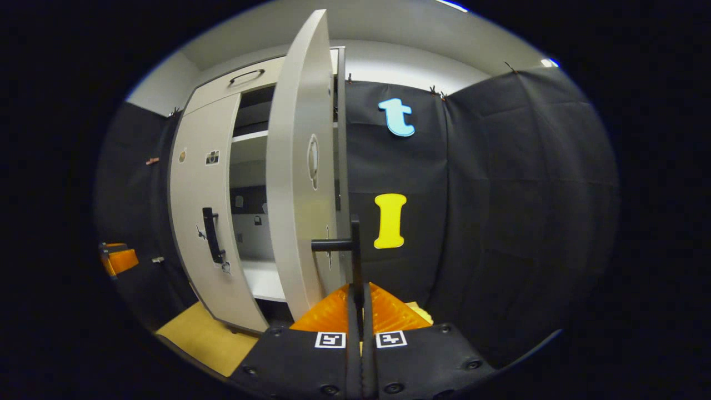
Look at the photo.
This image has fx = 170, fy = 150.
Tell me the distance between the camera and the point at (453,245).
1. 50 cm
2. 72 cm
2. 72 cm
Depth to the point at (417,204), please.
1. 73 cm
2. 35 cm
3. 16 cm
1. 73 cm
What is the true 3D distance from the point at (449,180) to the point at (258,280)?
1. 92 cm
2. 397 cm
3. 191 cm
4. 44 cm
1. 92 cm
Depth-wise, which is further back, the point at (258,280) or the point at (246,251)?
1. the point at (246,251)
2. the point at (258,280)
1. the point at (246,251)
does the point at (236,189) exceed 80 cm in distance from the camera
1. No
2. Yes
1. No
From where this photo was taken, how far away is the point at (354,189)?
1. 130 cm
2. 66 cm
2. 66 cm
